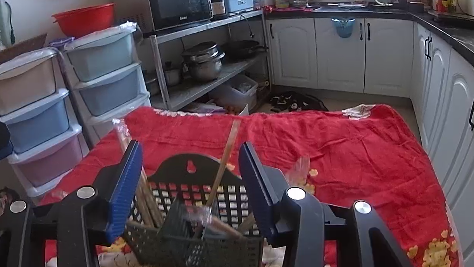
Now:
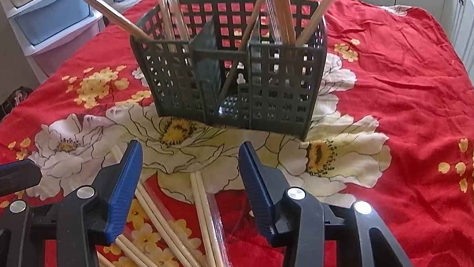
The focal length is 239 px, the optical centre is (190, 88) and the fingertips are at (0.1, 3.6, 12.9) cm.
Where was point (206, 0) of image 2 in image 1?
[171, 181]
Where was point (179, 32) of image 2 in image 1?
[151, 207]
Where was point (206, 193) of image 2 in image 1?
out of view
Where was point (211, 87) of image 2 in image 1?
[178, 253]
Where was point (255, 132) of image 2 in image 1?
out of view
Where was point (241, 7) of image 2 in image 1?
[200, 188]
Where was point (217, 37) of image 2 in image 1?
[182, 208]
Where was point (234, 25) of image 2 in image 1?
[195, 199]
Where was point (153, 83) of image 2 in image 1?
[133, 245]
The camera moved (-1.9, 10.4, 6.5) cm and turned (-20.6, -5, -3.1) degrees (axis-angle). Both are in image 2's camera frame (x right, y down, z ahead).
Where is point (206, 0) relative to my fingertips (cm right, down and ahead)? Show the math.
In image 1: (171, 181)
Lens distortion: too large to triangulate
Depth by eye: about 24.5 cm
Right of the camera: about 1.8 cm
Down from the camera: about -9.5 cm
From the fingertips = (right, down, depth) - fingertips = (1.8, -9.5, 24.5) - (0.1, 3.6, 12.9) = (1.7, -13.1, 11.6) cm
If I closed now, would that point be between the fingertips? no
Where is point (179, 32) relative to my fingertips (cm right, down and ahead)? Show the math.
In image 1: (151, 207)
Lens distortion: too large to triangulate
Depth by eye: about 25.8 cm
Right of the camera: about -1.2 cm
Down from the camera: about -6.2 cm
From the fingertips = (right, down, depth) - fingertips = (-1.2, -6.2, 25.8) - (0.1, 3.6, 12.9) = (-1.3, -9.8, 12.9) cm
If I closed now, would that point be between the fingertips? no
